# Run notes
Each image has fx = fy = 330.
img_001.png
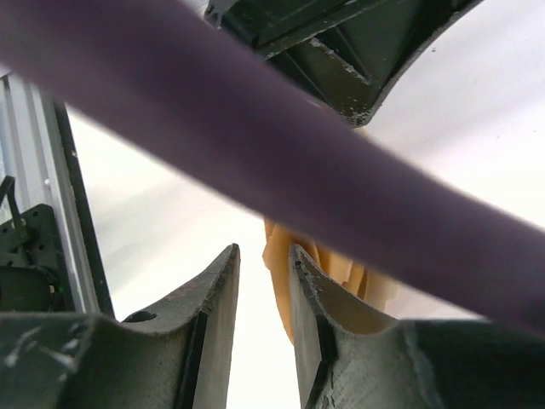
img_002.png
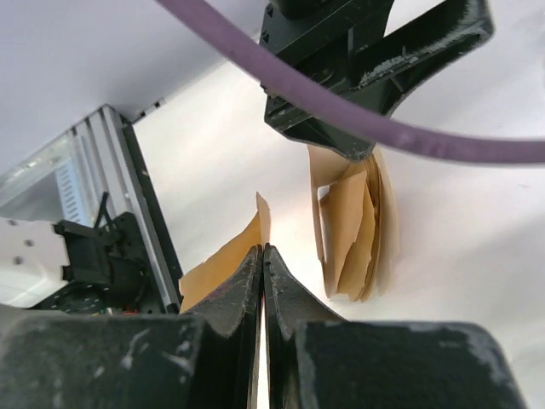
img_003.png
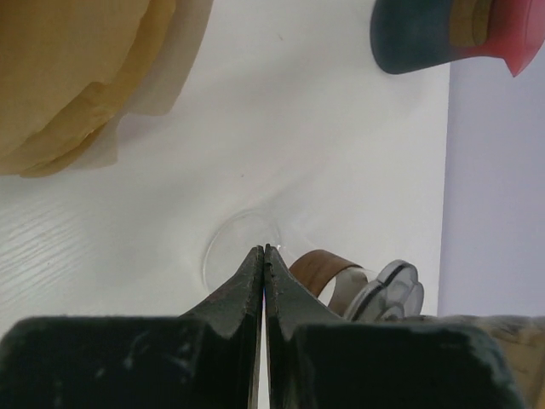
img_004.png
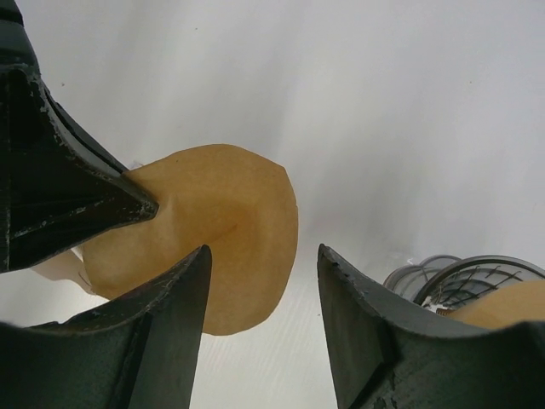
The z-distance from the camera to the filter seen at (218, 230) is 17.9 cm.
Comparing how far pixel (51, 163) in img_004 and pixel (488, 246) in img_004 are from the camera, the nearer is pixel (51, 163) in img_004.
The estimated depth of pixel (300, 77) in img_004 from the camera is 42.8 cm.
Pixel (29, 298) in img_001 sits 30.0 cm from the camera.
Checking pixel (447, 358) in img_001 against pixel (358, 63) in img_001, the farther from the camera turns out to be pixel (358, 63) in img_001.
